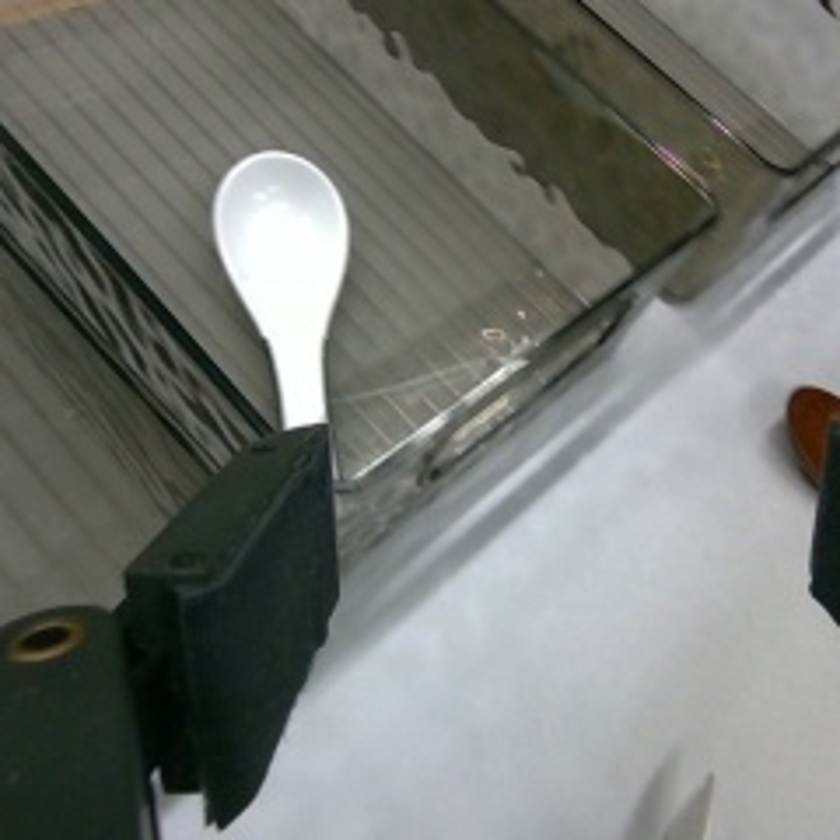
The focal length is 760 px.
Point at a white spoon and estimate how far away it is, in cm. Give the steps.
Location: (278, 201)
Endpoints: (243, 303), (343, 270)
Span in pixels = √((343 - 243)² + (303 - 270)²) = 105 px
Physical span ≈ 3.4 cm
Depth = focal length × physical span / span in pixels = 760 × 3.4 / 105 = 24.6 cm
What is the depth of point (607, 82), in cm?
26.5
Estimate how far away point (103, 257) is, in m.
0.16
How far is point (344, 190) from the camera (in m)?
0.29
